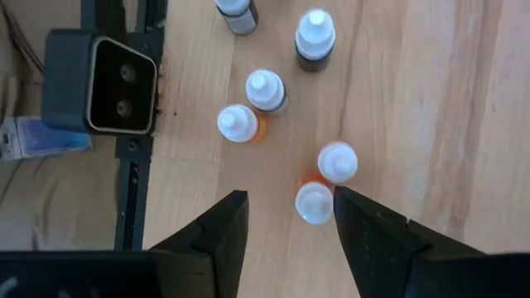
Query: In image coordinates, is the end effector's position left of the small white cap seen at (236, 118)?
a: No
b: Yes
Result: a
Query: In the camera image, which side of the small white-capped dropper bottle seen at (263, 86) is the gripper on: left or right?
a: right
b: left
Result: a
